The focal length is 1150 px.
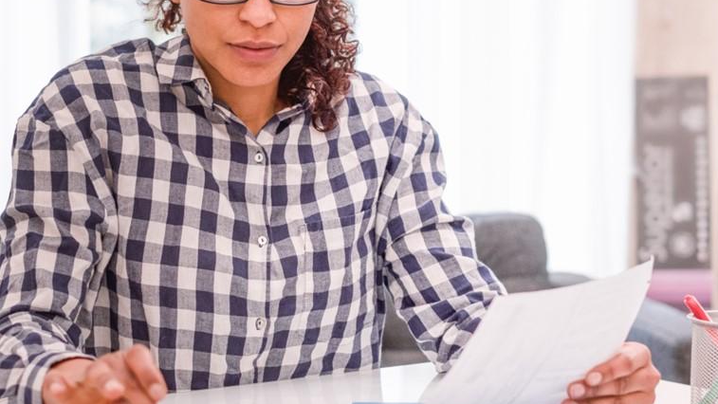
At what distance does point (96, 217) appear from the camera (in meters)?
1.32

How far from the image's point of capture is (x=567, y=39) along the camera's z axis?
327 centimetres

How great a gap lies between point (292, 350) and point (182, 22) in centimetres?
45

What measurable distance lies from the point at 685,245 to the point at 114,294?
7.23ft

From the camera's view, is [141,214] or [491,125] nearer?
[141,214]

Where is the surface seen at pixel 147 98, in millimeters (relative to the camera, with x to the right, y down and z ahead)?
(-263, -129, 1413)

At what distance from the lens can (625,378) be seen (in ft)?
3.75

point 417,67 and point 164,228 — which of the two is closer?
point 164,228

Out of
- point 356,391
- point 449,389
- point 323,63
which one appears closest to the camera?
point 449,389

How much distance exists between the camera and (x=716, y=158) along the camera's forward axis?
323cm

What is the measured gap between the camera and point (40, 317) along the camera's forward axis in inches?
47.6

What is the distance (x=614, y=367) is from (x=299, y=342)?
0.44 m

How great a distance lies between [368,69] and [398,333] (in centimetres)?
102

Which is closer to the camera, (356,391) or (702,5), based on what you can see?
(356,391)

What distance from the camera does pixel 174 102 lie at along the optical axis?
4.68ft

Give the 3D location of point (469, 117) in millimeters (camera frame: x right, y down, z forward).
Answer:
(310, -238, 3217)

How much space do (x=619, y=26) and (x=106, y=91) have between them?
2194 mm

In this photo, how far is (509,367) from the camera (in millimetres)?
1030

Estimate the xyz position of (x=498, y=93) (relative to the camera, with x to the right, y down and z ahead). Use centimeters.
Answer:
(39, -30, 323)

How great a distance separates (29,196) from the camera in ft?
4.17

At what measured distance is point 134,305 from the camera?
54.7 inches

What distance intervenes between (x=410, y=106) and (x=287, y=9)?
342 mm

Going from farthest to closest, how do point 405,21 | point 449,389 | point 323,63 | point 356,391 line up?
point 405,21, point 323,63, point 356,391, point 449,389
